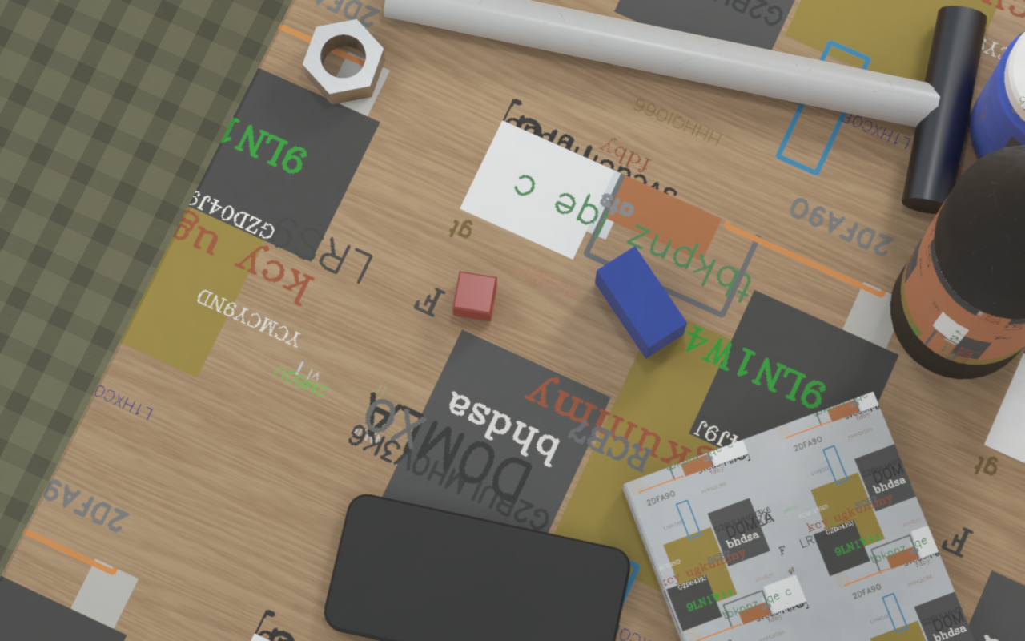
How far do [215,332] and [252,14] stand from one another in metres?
0.990

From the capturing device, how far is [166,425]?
4.599ft

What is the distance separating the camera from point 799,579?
1368 millimetres

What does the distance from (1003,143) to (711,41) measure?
167mm

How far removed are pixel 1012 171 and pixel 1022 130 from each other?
0.515 ft

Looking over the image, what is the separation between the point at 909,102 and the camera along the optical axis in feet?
4.640

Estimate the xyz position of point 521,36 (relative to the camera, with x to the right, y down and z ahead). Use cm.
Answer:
(0.5, -15.4, 142.7)

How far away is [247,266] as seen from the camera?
1.420m

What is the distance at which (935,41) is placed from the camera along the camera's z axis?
142.8 centimetres

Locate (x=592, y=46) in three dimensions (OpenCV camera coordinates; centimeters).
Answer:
(4.3, -14.8, 142.3)

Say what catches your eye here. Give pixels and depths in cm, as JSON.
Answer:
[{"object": "phone", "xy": [468, 578], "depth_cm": 137.6}, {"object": "block", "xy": [640, 302], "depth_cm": 138.5}]

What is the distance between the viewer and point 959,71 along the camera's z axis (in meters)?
1.416

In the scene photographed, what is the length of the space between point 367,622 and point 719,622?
0.599ft

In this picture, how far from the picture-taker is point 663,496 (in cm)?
137.7

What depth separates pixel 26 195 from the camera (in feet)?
7.625
